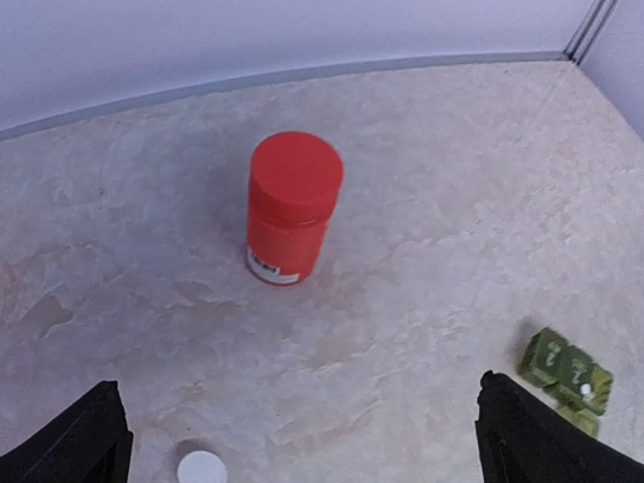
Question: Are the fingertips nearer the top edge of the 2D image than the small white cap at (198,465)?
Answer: Yes.

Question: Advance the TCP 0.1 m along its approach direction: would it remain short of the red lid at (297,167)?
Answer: Yes.

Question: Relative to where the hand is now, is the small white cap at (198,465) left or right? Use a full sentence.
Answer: In the photo, the small white cap at (198,465) is found to the left of the gripper.

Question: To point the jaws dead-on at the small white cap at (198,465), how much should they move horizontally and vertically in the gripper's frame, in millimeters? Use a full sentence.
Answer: Aligning the claw with the small white cap at (198,465) in the end effector's frame takes 59 mm left and 147 mm down.

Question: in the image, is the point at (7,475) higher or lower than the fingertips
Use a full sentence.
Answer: The point at (7,475) is lower in the image.

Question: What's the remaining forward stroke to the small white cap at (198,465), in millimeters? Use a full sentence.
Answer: Along where the gripper points, the separation between its tips and the small white cap at (198,465) is 57 mm.

